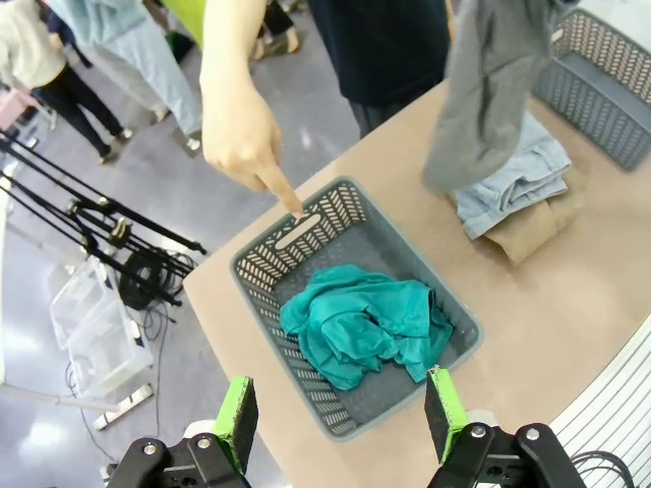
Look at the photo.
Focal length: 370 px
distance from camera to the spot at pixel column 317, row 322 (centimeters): 49
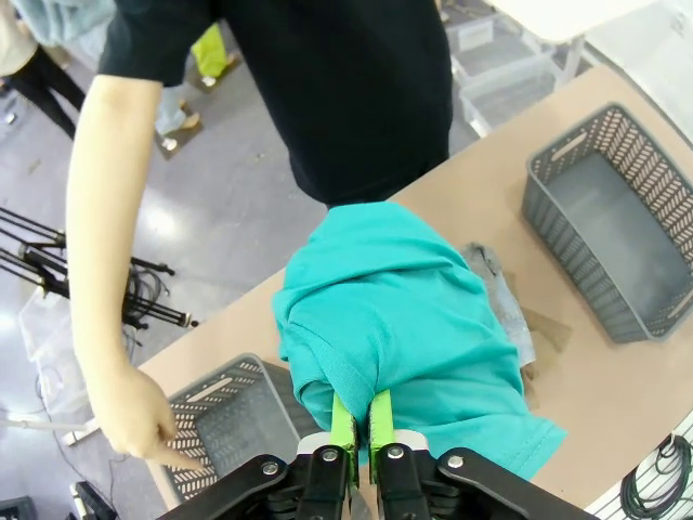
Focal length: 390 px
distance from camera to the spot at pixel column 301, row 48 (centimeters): 41
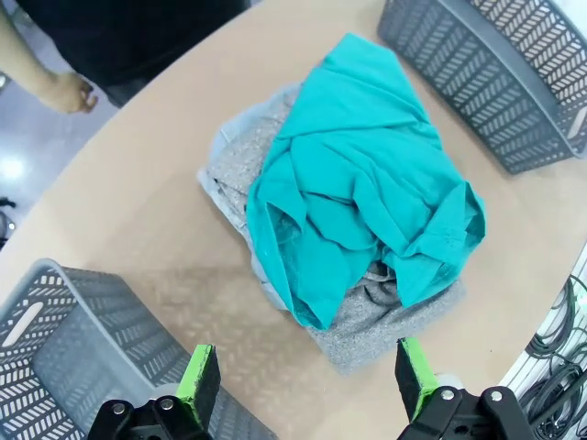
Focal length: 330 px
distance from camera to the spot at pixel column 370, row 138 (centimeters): 25
